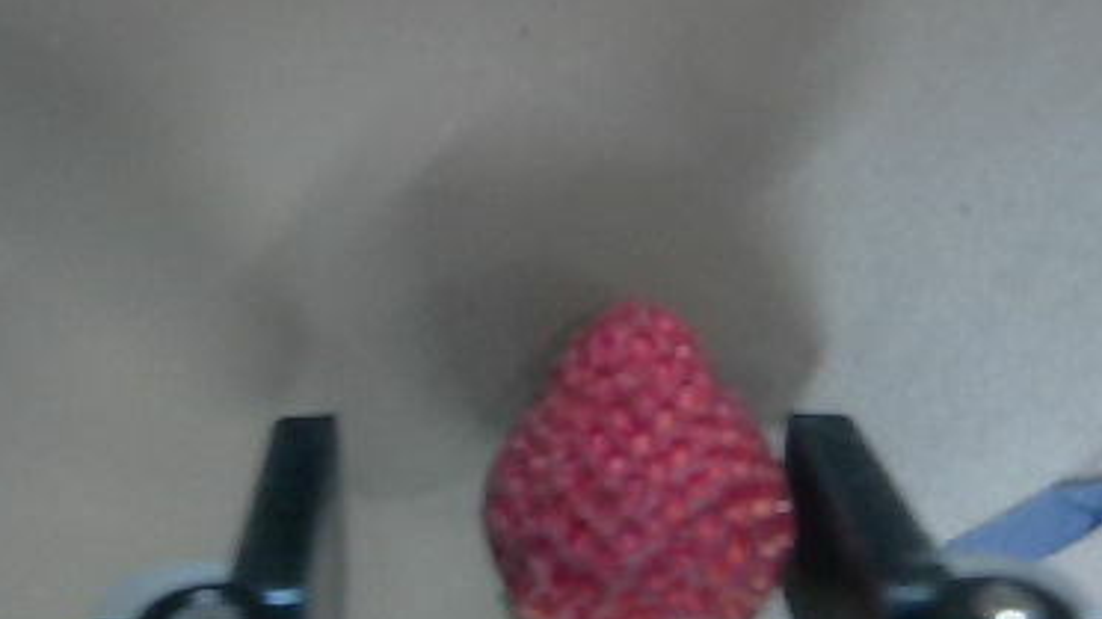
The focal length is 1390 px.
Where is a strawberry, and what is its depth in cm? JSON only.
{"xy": [638, 513], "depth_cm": 13.4}
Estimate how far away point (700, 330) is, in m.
0.148
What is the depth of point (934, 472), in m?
0.159
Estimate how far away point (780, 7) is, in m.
0.126
